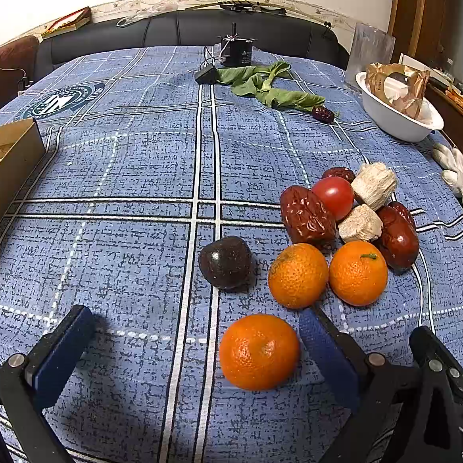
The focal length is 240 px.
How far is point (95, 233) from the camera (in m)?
0.141
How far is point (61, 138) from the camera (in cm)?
20.1
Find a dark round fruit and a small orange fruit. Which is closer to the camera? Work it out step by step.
Dark round fruit: pixel (225, 259), depth ≈ 10.9 cm
Small orange fruit: pixel (258, 352), depth ≈ 7.9 cm
Depths: 7.9 < 10.9
Closer to the camera: small orange fruit
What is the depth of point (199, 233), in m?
0.142
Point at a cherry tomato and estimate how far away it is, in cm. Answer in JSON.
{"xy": [333, 191], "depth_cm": 13.2}
